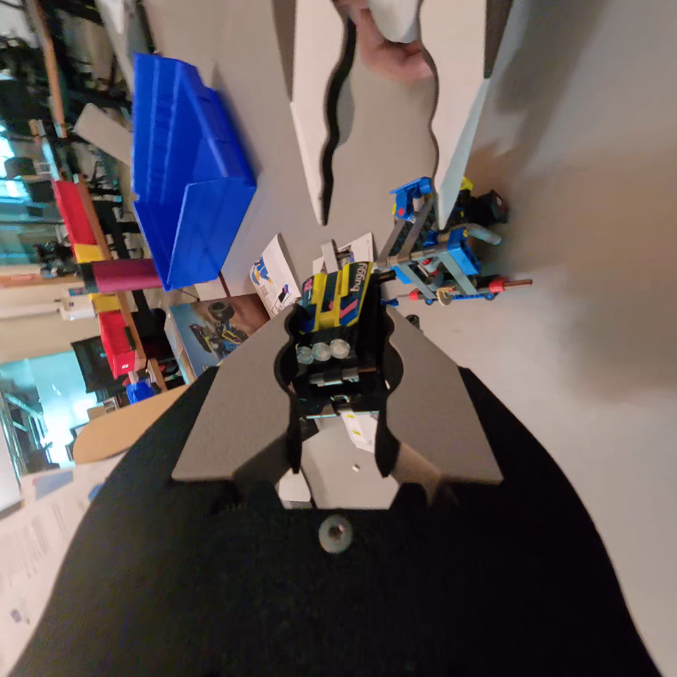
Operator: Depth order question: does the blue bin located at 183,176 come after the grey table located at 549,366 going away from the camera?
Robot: yes
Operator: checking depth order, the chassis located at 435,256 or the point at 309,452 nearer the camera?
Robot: Going with the chassis located at 435,256.
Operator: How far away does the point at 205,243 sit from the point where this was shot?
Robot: About 485 mm from the camera.
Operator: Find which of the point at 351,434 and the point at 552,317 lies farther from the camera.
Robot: Probably the point at 351,434.
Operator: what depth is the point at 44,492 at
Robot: 413 mm.
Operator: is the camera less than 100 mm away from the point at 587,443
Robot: no
